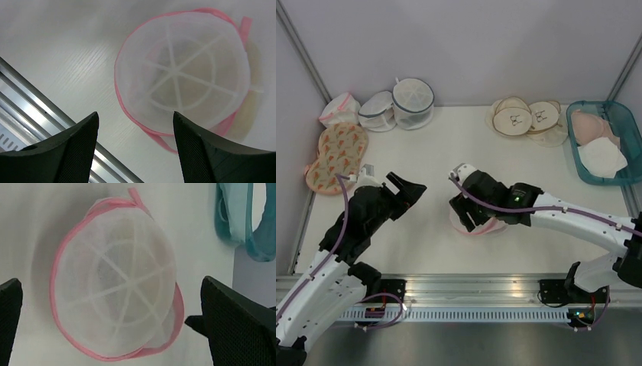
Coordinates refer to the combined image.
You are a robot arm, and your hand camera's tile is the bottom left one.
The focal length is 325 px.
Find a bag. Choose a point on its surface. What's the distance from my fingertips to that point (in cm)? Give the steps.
Where the fingertips would meet: pixel (108, 284), depth ≈ 14.9 cm
Bag: pixel (116, 288), depth ≈ 32.8 cm
Forward = object depth - fingertip depth = 32.8 - 14.9 = 17.9 cm
Right of the fingertips ≈ 0.6 cm
Down from the fingertips ≈ 2.6 cm
Straight-line distance = √(forward² + right² + down²) = √(17.9² + 0.6² + 2.6²) = 18.1 cm
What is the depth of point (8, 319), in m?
0.131
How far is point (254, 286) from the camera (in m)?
0.835
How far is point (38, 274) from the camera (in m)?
0.353
